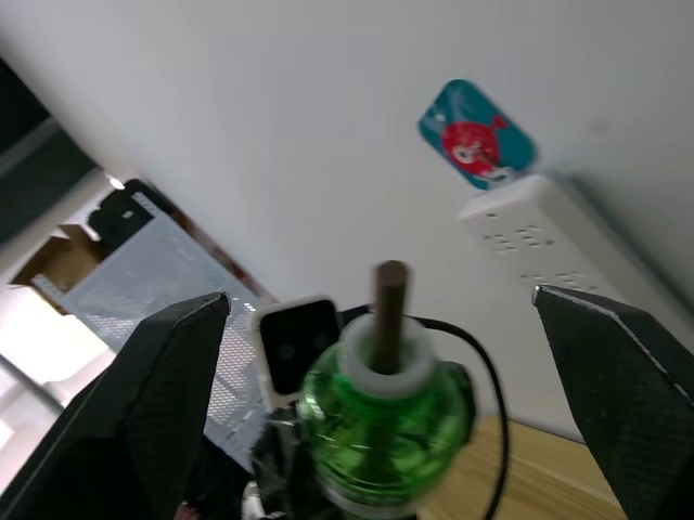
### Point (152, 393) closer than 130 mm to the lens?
Yes

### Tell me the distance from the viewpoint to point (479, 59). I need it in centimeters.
25.5 cm

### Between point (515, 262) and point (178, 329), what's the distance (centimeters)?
29.2 cm

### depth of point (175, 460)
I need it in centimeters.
7.0 cm

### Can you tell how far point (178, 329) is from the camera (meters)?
0.074 m

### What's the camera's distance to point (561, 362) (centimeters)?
9.2 cm

